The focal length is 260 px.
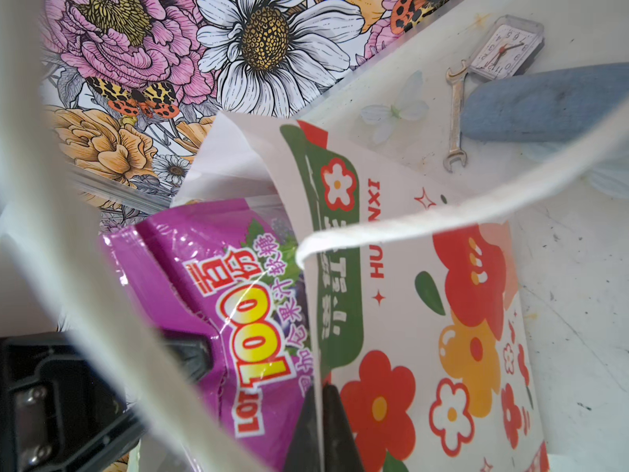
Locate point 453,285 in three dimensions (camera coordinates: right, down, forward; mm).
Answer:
(90, 30, 166)

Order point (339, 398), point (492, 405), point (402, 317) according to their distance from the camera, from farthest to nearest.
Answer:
point (492, 405), point (402, 317), point (339, 398)

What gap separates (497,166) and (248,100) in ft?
1.593

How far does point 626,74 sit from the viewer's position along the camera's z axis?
0.751 ft

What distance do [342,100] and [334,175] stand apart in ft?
1.393

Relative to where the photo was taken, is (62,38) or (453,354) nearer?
(453,354)

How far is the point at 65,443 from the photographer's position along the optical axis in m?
0.109

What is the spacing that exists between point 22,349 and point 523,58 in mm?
462

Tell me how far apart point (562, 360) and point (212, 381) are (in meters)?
0.292

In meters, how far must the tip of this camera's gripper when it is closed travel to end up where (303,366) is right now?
0.020

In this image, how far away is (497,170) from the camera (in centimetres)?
30.2

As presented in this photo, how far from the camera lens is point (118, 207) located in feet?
2.697

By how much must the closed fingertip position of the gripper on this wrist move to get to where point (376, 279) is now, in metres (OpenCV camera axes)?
(0.029, -0.035, 0.038)

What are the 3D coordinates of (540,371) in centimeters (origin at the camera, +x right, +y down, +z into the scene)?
(20.9, 11.7, 23.1)

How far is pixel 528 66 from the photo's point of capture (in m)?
0.306

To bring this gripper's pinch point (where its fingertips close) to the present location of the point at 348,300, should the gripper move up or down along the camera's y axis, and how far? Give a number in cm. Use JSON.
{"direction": "up", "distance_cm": 2.9}

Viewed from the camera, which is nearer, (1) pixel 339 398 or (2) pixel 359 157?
(1) pixel 339 398

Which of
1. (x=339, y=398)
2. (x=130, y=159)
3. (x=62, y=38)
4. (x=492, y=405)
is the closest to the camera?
(x=339, y=398)

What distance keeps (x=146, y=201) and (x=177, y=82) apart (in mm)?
464

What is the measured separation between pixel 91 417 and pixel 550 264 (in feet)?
1.190

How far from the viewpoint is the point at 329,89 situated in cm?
55.5

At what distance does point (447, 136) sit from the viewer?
13.85 inches

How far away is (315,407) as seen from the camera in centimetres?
7.3

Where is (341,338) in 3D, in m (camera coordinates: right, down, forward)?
(0.011, 0.039, 0.104)

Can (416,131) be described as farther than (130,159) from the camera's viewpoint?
No

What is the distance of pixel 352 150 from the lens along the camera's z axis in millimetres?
145

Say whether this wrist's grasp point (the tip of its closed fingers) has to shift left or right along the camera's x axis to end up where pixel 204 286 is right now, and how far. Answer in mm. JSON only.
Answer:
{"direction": "left", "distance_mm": 51}
